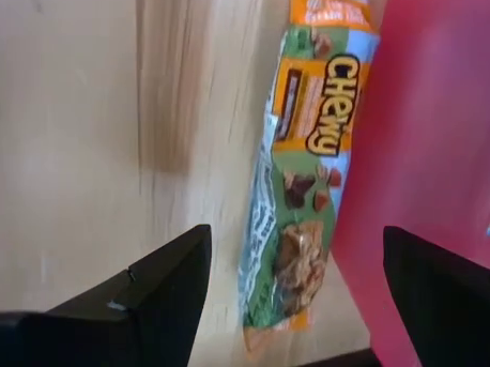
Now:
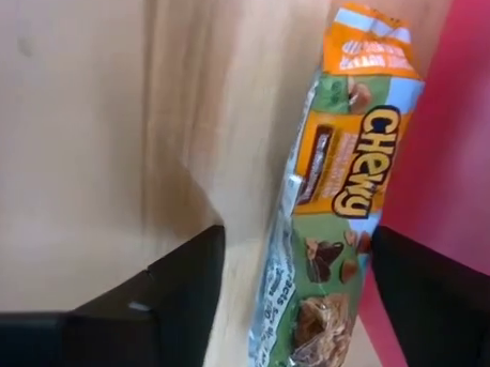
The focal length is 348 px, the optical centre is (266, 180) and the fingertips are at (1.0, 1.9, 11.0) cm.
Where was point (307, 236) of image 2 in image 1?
[284, 168]
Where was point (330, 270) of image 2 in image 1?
[304, 198]
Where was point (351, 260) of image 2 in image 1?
[323, 191]
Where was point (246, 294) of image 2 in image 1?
[235, 233]
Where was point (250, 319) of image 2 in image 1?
[239, 257]
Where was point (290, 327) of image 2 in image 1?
[272, 255]
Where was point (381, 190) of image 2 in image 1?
[348, 131]
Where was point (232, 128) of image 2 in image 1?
[213, 75]
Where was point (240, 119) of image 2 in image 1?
[220, 66]
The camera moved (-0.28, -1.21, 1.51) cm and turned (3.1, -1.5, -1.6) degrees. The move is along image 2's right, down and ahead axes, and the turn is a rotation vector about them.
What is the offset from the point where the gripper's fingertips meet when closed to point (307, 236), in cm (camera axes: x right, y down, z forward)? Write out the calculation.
Same point in image 1: (284, 168)
Lens distortion: small
With the camera's turn undone = (284, 168) rotated by (-3.1, 1.5, 1.6) degrees = (293, 187)
Shift in y = 187 - 236 = -49 px
Pixels from centre = 187 - 180 = 7 px
Depth = (focal length * move down - pixels from centre * move ahead) / shift = (348 * (-1.21) - 7 * 1.51) / (-49) = (-421.08 - 10.57) / (-49) = -431.65 / (-49) = 8.8 cm
Right of the camera = (x - centre x) * depth / focal length = (307 - 266) * 8.8 / 348 = 1.0 cm
Down from the camera = (y - centre y) * depth / focal length = (236 - 180) * 8.8 / 348 = 1.4 cm
Offset = (right, down, depth) - fingertips = (1.0, 1.4, 8.8) - (1.0, 1.9, 11.0) = (0.0, -0.5, -2.2) cm
Would the fingertips close on that exact spot? maybe
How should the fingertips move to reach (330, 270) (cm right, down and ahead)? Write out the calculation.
Same point in image 1: (304, 198)
Lens distortion: small
With the camera's turn undone = (304, 198) rotated by (-3.1, 1.5, 1.6) degrees = (313, 218)
Shift in y = 218 - 270 = -52 px
Pixels from centre = 218 - 180 = 38 px
Depth = (focal length * move down - pixels from centre * move ahead) / shift = (348 * (-1.21) - 38 * 1.51) / (-52) = (-421.08 - 57.38) / (-52) = -478.46 / (-52) = 9.2 cm
Right of the camera = (x - centre x) * depth / focal length = (330 - 266) * 9.2 / 348 = 1.7 cm
Down from the camera = (y - centre y) * depth / focal length = (270 - 180) * 9.2 / 348 = 2.4 cm
Offset = (right, down, depth) - fingertips = (1.7, 2.4, 9.2) - (1.0, 1.9, 11.0) = (0.7, 0.5, -1.8) cm
Would the fingertips close on that exact spot? yes
